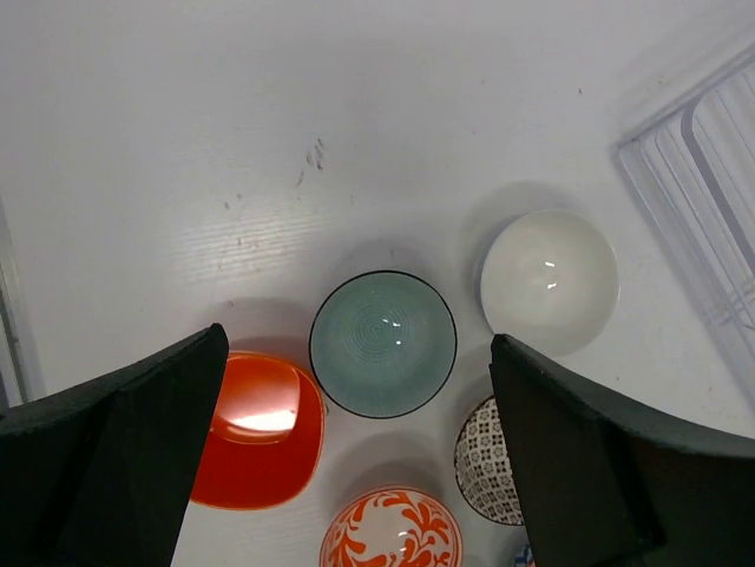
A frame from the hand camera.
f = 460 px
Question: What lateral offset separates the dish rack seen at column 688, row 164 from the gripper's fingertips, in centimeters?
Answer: right: 30.0 centimeters

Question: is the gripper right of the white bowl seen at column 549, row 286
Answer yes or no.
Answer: no

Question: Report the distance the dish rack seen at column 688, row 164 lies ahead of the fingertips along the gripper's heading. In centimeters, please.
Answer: 28.9 centimeters

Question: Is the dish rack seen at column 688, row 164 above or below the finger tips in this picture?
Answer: above

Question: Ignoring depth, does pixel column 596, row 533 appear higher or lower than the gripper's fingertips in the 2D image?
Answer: lower

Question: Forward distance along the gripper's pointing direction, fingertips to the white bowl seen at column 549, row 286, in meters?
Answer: 0.179 meters

